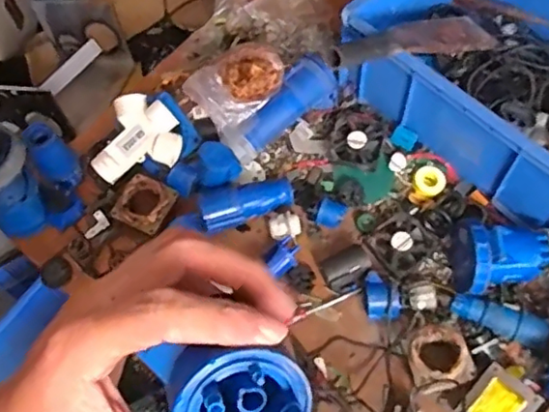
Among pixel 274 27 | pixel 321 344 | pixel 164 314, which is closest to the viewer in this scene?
pixel 164 314

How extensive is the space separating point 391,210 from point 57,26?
103.6 centimetres

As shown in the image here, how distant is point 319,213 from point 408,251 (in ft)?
0.474

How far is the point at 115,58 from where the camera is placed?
149.1 cm

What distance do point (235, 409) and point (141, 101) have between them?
0.799 meters

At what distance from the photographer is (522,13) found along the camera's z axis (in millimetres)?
1101

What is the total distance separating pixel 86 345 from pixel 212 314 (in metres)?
0.049

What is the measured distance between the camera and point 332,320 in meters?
0.883

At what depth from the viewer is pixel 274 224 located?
90.8cm

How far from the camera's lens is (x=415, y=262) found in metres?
0.888

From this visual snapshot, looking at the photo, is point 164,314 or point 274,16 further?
point 274,16

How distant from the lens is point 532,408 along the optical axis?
77.1 cm

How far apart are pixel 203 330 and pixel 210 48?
3.235 feet

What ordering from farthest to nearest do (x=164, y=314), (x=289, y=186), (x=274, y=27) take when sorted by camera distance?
(x=274, y=27)
(x=289, y=186)
(x=164, y=314)

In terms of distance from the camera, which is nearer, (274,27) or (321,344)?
(321,344)

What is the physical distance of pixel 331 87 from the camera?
3.216ft

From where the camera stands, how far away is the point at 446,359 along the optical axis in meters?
0.816

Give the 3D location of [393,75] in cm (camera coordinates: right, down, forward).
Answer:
(19.8, -21.6, 99.2)

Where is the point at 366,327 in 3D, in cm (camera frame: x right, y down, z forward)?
(13.6, 17.9, 88.1)

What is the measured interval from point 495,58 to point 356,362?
1.739ft

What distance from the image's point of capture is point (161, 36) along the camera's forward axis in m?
1.550

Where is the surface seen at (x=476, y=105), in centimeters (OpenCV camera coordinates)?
(27.9, -13.8, 82.3)
